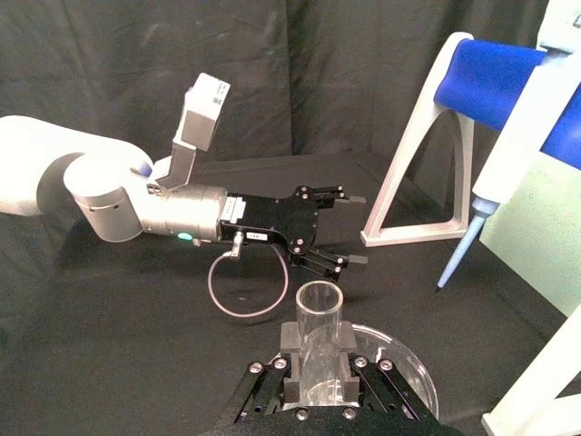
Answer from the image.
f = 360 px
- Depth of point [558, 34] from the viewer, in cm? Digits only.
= 23.8
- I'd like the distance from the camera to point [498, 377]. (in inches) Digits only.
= 13.5
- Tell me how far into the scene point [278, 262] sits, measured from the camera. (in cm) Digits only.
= 48.1
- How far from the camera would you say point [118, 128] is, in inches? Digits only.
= 28.0
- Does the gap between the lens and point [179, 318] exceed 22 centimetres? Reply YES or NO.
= YES.
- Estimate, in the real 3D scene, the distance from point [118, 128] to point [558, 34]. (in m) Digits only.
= 0.707
